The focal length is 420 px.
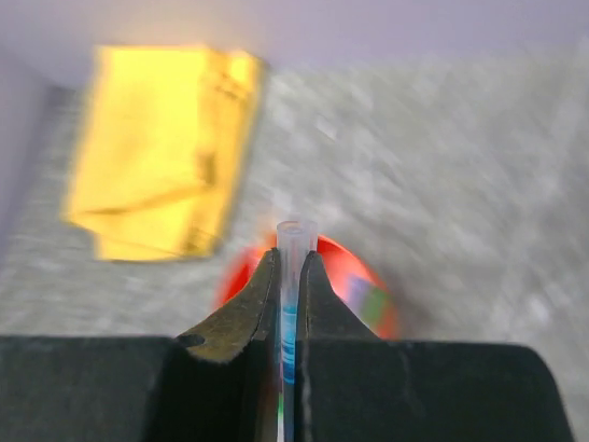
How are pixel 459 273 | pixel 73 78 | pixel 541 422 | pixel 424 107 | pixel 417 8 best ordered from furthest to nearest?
pixel 73 78 → pixel 424 107 → pixel 417 8 → pixel 459 273 → pixel 541 422

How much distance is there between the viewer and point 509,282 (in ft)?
1.237

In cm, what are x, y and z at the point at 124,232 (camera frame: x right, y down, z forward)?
(-22.0, 1.4, 55.4)

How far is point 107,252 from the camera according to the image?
557 mm

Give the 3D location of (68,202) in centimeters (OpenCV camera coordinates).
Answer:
(-31.0, -2.6, 58.7)

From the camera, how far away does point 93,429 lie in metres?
0.030

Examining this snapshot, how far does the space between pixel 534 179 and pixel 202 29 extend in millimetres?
428

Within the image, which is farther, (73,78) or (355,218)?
(73,78)

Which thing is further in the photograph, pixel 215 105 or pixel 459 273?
pixel 215 105

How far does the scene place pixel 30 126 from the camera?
2.454 feet

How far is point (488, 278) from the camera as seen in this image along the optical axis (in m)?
0.385

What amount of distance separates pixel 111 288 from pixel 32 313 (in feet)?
0.471

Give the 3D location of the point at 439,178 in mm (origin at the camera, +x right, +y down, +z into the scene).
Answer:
(149, -44, 430)

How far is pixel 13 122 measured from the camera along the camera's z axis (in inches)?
28.42

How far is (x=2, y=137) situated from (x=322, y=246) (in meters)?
0.637

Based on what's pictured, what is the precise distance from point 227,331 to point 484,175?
394 millimetres

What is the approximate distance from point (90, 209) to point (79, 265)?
3.58 inches

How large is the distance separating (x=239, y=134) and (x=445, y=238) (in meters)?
0.283

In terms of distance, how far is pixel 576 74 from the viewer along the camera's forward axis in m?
0.404

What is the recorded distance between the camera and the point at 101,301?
1.847ft

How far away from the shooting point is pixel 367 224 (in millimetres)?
447

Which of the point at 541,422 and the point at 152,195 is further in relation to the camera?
the point at 152,195

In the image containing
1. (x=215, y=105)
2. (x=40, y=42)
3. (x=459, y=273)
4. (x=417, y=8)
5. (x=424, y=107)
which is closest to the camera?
(x=459, y=273)
